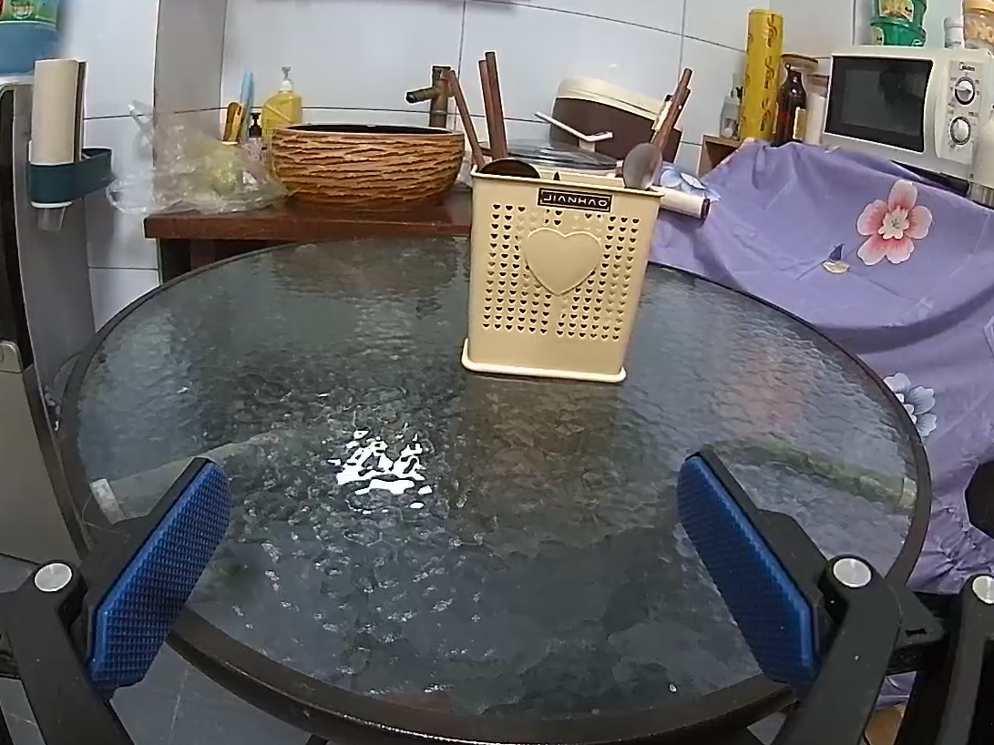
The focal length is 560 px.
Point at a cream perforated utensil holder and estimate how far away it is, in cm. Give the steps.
Location: (559, 254)
Opposite edges: (471, 268), (641, 282)
Size in pixels = √((641 - 471)² + (282 - 268)²) = 171 px
Actual size ≈ 13.1 cm
Distance = focal length × actual size / size in pixels = 560 × 13.1 / 171 = 42.9 cm
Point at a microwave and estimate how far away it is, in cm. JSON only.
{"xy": [914, 106], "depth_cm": 75.7}
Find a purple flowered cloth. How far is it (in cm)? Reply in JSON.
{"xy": [929, 303], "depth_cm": 60.1}
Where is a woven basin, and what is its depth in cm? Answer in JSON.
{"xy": [322, 163], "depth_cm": 94.2}
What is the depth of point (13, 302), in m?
0.699
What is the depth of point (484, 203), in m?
0.399
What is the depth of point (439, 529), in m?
0.275
